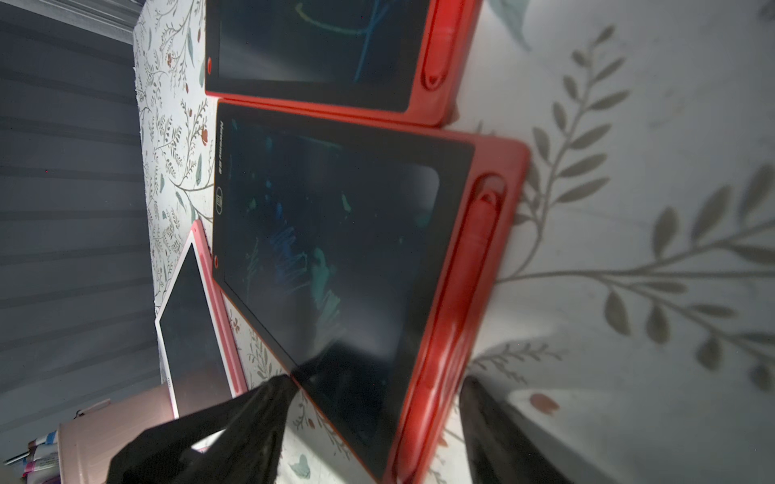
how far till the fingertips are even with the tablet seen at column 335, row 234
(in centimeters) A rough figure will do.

4 centimeters

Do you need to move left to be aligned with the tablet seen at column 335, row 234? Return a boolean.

True

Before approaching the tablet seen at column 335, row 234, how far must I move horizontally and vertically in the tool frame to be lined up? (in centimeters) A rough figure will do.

Left by 2 centimeters / up by 4 centimeters

